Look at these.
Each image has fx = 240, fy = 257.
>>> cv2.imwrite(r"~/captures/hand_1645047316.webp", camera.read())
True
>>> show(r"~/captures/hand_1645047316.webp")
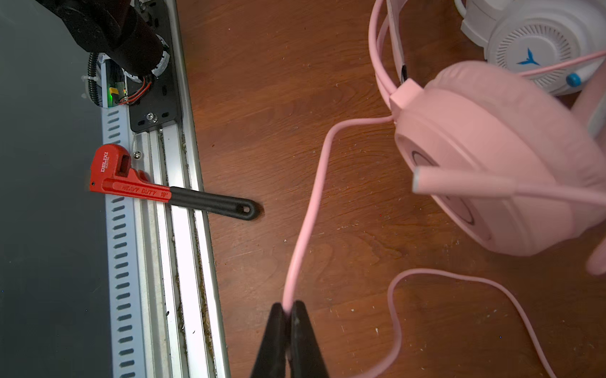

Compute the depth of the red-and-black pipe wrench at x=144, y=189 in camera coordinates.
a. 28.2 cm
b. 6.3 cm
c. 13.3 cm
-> a. 28.2 cm
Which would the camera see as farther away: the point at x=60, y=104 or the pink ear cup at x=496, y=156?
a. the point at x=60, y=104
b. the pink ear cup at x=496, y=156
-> a. the point at x=60, y=104
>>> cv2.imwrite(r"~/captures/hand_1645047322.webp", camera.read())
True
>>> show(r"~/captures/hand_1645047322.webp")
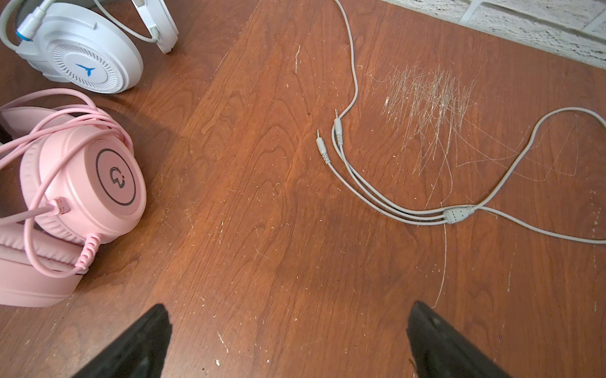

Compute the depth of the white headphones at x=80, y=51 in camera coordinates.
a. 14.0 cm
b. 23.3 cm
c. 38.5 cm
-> b. 23.3 cm
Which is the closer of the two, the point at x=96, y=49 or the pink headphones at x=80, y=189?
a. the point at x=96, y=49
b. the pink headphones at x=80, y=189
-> b. the pink headphones at x=80, y=189
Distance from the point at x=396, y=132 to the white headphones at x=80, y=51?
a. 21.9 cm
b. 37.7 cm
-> b. 37.7 cm
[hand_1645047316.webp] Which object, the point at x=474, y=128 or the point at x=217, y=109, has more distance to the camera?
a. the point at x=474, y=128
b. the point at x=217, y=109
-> b. the point at x=217, y=109
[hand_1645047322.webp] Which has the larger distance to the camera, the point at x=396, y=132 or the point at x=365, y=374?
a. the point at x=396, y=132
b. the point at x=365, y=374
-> a. the point at x=396, y=132
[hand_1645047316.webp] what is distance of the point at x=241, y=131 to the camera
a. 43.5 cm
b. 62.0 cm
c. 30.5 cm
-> c. 30.5 cm
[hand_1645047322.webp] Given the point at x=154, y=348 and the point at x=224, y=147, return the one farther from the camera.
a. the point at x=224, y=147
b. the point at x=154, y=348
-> a. the point at x=224, y=147
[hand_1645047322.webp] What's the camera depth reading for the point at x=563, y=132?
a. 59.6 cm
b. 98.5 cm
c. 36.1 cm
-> c. 36.1 cm
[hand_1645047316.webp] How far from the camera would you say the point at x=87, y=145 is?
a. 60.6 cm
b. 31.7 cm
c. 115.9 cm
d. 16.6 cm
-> b. 31.7 cm
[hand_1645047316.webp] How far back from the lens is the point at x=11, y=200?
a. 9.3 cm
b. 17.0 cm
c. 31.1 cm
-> c. 31.1 cm
